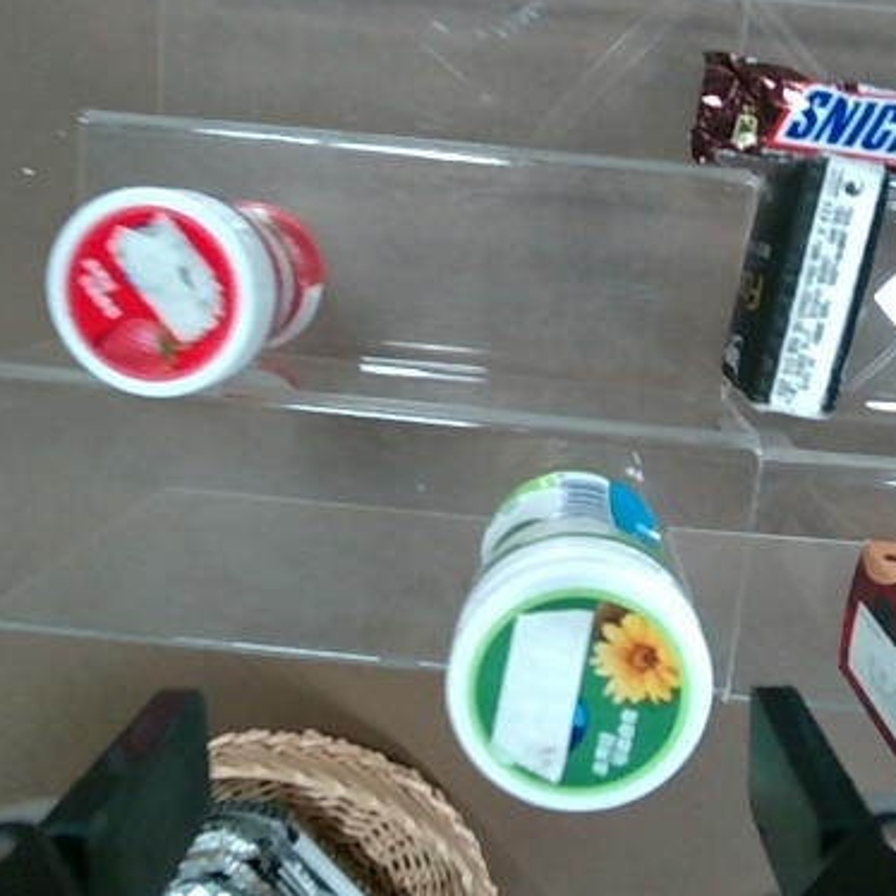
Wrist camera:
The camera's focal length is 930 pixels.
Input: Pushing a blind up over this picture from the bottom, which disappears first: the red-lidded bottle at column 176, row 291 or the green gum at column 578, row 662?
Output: the green gum
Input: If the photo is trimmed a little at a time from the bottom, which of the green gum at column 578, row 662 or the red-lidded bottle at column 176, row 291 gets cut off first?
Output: the green gum
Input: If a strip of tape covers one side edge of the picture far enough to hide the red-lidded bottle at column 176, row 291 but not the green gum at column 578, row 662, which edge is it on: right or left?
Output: left
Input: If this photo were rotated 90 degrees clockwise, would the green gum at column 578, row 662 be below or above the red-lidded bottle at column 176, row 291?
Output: below
